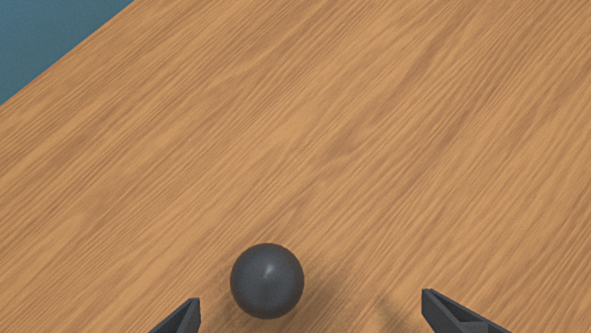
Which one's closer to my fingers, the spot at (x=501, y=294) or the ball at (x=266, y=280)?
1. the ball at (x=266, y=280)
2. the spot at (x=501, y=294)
1
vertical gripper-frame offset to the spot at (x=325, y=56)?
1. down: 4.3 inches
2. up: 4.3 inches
2
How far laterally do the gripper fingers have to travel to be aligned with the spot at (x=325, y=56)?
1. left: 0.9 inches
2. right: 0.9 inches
2
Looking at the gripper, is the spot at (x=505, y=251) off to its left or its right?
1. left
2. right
2
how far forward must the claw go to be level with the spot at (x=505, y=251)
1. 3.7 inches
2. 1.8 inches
1
